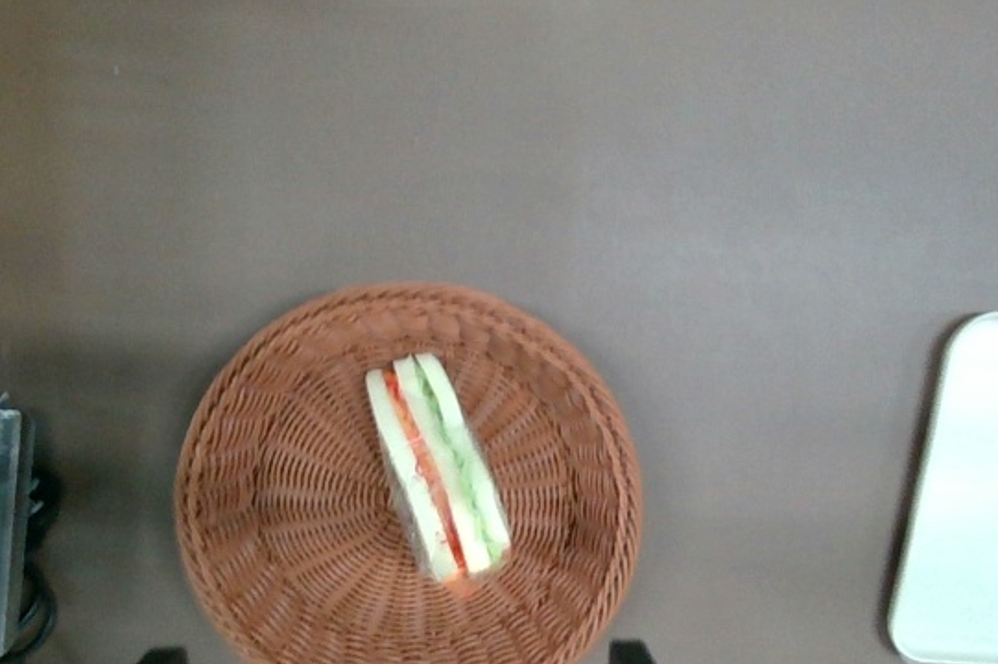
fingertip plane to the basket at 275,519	12.6 in
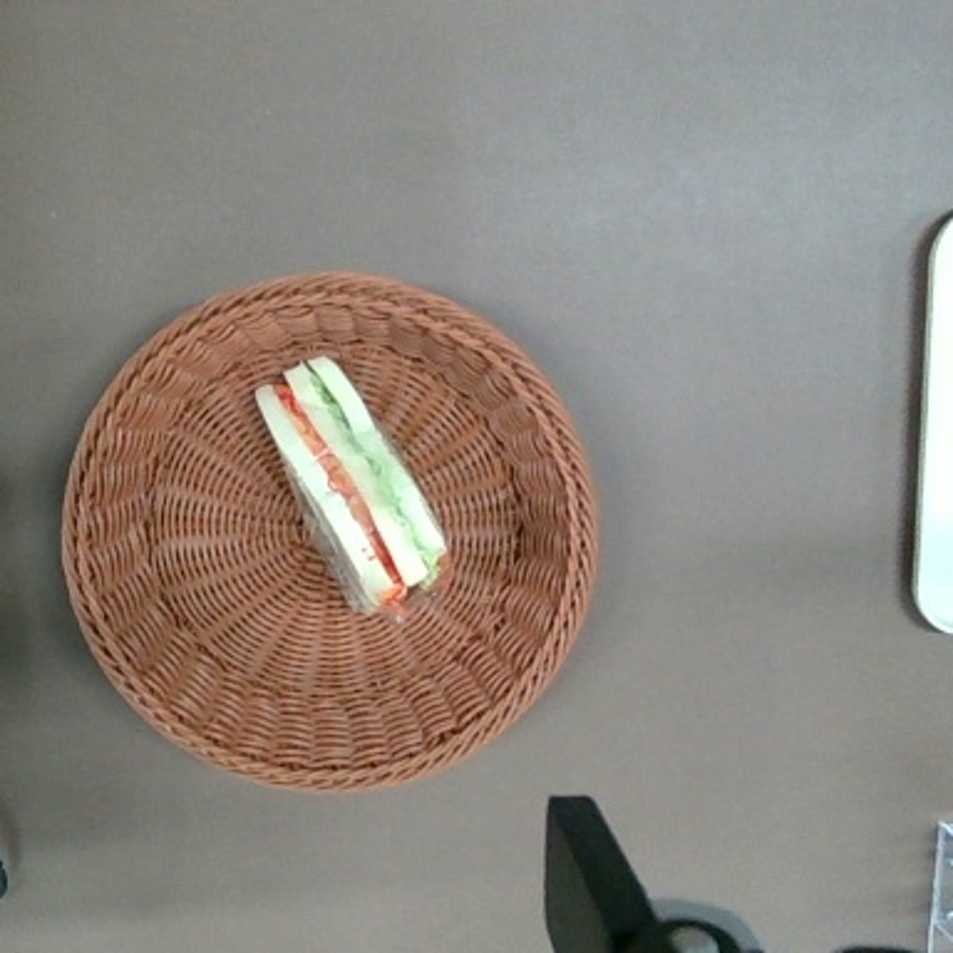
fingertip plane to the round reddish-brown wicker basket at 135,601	15.2 in
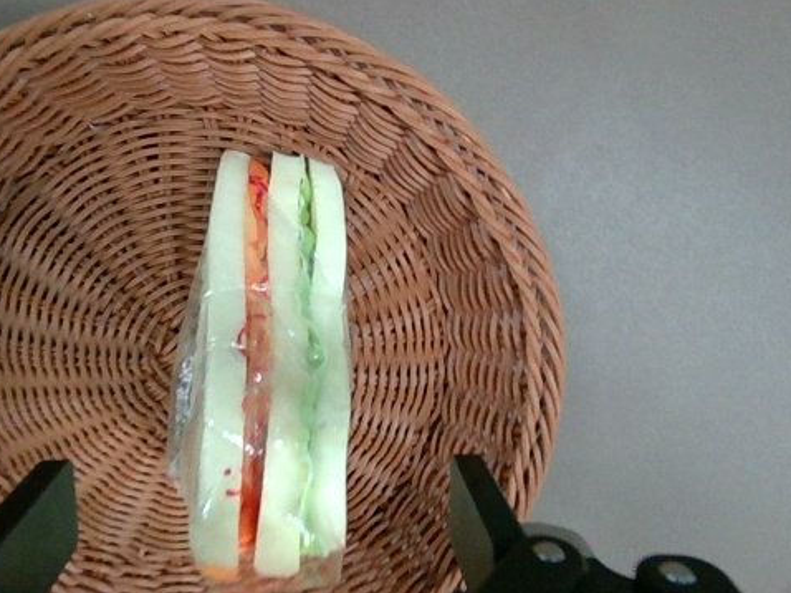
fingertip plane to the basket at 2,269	4.7 in
